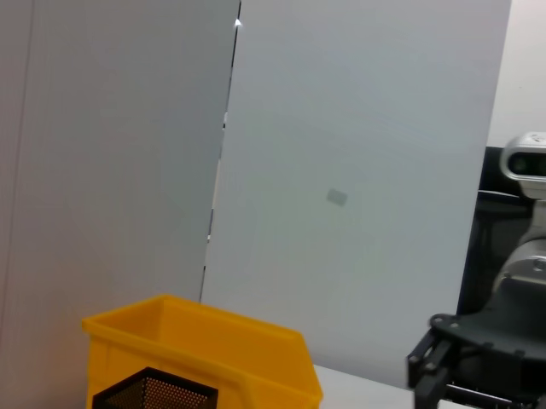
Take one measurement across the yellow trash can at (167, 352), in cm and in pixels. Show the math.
Real size ≈ 22.1 cm
Edge pixels: (90, 352), (307, 352)
Size in the image = 307 - 90 = 217 px
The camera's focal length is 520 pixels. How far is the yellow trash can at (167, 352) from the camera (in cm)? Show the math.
Depth = focal length × real size / size in the image = 520 × 22.1 / 217 = 53.0 cm
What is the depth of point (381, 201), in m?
0.789
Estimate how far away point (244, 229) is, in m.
0.838
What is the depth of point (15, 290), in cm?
49.1
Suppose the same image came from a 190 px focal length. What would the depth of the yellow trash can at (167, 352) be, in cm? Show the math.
Depth = focal length × real size / size in the image = 190 × 22.1 / 217 = 19.4 cm
